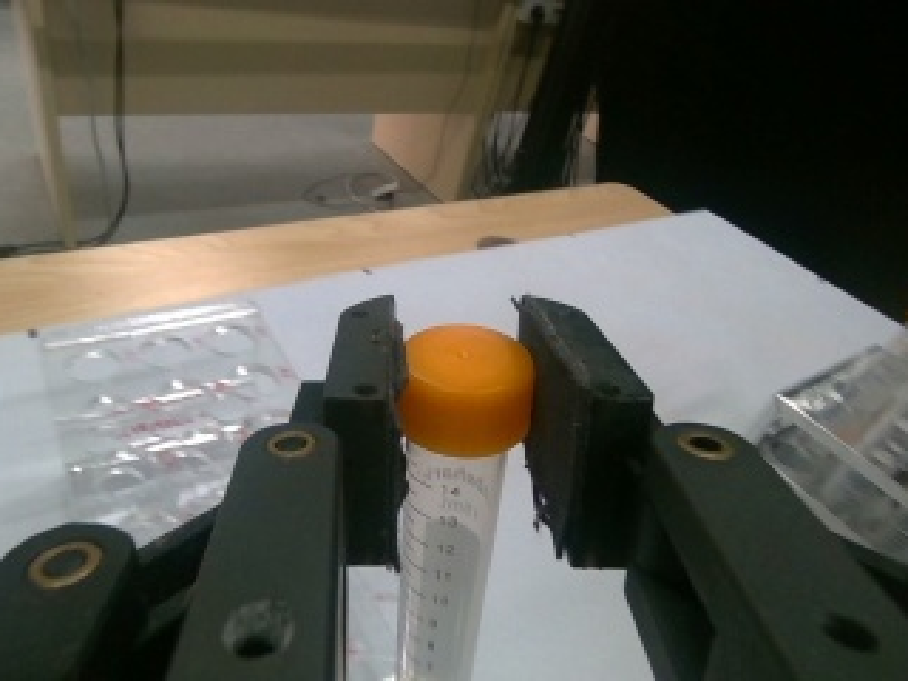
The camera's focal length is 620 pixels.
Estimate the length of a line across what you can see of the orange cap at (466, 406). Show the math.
Physical span ~ 1.8 cm
Edges: (466, 327), (466, 455)
Span in pixels = 455 - 327 = 128 px
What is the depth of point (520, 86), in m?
1.818
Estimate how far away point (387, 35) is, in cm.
153.7
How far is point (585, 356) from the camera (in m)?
0.079
